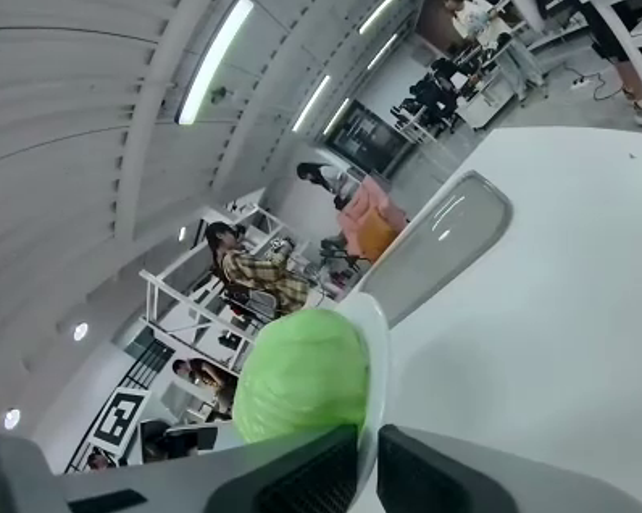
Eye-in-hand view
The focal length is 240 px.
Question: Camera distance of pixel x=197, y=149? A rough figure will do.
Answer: About 3262 millimetres.

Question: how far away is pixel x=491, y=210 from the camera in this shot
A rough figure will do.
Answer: About 277 millimetres.

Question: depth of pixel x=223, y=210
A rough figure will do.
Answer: About 3963 millimetres.

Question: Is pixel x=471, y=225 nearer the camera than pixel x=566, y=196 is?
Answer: Nope.

